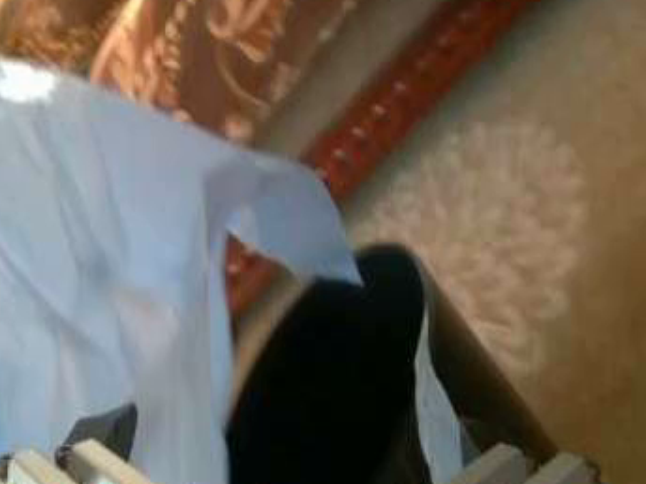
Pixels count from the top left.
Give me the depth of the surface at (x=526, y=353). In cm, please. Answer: 70.3 centimeters
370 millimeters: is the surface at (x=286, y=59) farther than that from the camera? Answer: yes
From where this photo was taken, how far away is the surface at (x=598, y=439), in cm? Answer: 59.8 centimeters
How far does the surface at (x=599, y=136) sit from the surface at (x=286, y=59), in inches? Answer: 15.5 inches
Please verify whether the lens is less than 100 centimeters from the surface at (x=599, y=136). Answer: yes
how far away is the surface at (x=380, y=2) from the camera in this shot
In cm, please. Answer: 85.1 centimeters
